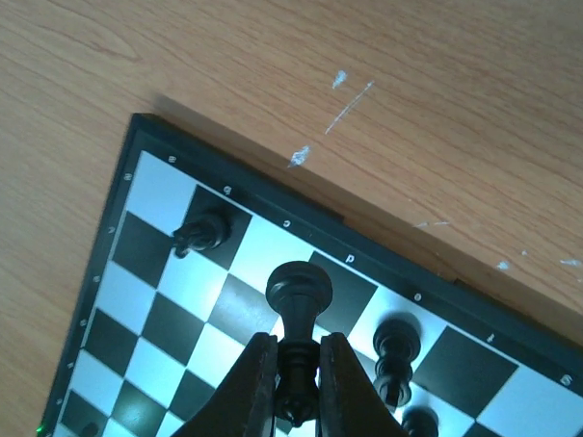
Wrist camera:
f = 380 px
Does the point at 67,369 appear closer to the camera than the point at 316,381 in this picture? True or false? false
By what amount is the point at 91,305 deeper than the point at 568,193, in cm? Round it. 7 centimetres
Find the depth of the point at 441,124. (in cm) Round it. 16 centimetres
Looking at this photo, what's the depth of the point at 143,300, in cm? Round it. 20 centimetres
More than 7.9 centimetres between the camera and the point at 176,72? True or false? true
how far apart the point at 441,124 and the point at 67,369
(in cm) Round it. 25 centimetres
